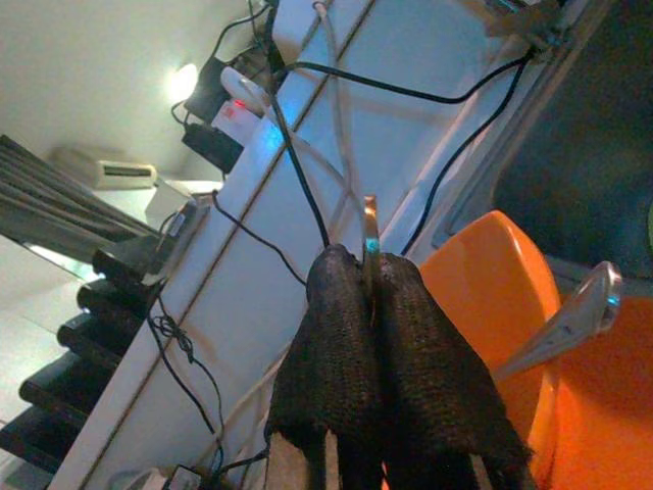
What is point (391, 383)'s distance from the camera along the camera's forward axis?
0.207ft

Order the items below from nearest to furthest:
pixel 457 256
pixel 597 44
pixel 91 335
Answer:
1. pixel 457 256
2. pixel 597 44
3. pixel 91 335

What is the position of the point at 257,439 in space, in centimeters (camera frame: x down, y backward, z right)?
(25.9, -54.7, -9.9)

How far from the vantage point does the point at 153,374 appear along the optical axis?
0.536 m

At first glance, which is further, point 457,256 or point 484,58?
point 484,58

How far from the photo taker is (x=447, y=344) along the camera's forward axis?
65 mm

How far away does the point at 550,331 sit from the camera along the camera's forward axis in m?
0.125

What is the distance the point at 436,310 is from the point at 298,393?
1.11 inches

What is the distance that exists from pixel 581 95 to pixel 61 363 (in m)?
0.753

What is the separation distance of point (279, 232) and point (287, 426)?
1.479 feet

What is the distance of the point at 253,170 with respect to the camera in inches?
18.68

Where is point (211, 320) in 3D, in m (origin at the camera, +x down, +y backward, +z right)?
(0.096, -0.525, -0.154)

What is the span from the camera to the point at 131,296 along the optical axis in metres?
0.573

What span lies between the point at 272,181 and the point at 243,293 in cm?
14.6

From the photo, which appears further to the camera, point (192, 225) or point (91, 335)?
point (91, 335)

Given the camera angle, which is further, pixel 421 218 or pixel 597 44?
pixel 421 218

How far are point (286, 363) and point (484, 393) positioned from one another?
1.24 inches

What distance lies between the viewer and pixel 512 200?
39.8 centimetres

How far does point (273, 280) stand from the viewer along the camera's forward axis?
515 millimetres

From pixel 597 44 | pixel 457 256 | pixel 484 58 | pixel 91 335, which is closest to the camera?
pixel 457 256

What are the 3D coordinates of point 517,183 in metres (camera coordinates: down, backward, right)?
(-0.061, -0.399, 0.181)

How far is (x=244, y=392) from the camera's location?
547mm
